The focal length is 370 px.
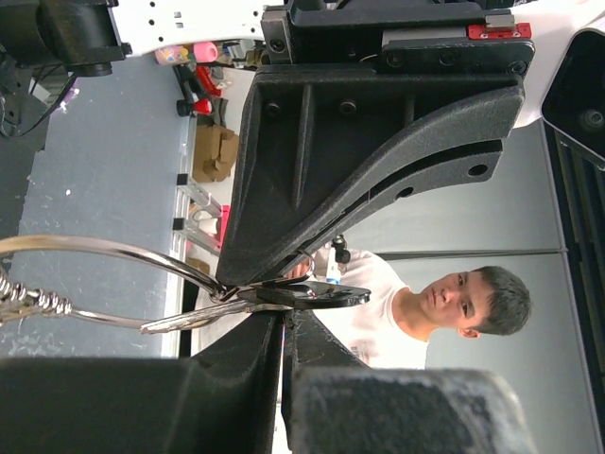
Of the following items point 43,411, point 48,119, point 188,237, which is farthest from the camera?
point 188,237

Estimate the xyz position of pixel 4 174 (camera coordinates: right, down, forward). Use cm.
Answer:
(-35.1, -6.5, 42.2)

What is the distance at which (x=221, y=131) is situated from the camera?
265.5cm

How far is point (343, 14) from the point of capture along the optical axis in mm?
136

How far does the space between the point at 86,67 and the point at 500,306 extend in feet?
3.122

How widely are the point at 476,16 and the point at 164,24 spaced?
40.1cm

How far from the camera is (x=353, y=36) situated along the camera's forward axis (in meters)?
0.137

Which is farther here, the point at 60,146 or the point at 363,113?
the point at 60,146

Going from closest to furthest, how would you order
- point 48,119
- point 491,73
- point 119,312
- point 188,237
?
point 491,73 → point 48,119 → point 119,312 → point 188,237

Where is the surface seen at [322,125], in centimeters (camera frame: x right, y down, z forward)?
(0.6, -4.1, 14.4)

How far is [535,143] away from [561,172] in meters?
0.323

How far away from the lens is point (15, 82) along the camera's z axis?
1.415 feet

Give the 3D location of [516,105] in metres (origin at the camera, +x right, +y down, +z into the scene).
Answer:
(0.072, -0.043, 0.125)

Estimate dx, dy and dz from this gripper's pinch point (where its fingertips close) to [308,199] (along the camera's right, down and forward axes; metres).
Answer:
(0.009, -0.036, -0.016)

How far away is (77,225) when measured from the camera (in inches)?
21.12

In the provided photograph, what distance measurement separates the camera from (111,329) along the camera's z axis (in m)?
0.607

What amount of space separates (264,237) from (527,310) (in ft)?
3.207

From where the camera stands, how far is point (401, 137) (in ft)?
0.414

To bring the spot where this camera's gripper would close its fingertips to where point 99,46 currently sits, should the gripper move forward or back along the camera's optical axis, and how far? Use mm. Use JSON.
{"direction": "forward", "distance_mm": 257}

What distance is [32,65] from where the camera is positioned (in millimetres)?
436

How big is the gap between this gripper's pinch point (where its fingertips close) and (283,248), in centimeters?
2.9

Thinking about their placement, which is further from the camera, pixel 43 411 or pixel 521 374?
pixel 521 374

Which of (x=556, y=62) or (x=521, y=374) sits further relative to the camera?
(x=521, y=374)

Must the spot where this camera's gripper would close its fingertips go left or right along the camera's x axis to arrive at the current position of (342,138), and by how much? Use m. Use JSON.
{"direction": "right", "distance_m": 0.022}

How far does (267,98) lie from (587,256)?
342.9 cm

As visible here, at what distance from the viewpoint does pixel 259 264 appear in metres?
0.125

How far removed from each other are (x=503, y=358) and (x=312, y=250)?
10.089 ft
